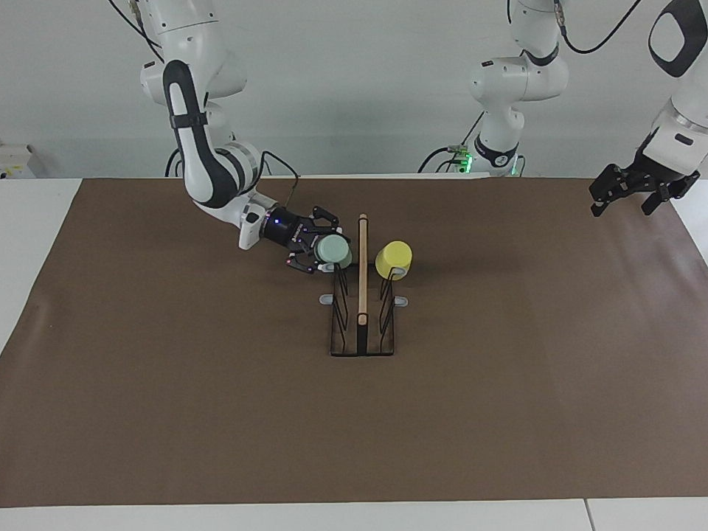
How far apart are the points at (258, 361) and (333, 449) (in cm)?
23.5
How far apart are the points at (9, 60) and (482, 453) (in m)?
1.92
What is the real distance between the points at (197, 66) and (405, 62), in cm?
104.0
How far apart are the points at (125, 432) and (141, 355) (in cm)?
15.6
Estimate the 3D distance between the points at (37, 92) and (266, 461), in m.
1.65
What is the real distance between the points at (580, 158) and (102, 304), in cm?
195.8
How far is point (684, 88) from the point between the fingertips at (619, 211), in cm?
23.9
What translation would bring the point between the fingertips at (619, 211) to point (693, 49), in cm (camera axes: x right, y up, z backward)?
-3.8, 17.0, 22.1
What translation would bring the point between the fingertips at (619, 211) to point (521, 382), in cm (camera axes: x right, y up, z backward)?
-11.7, -32.9, -14.6
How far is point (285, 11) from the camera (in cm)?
147.6
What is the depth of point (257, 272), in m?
1.06
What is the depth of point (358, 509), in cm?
77.8
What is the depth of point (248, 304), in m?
1.01
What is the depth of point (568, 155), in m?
2.03
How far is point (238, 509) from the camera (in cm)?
77.5
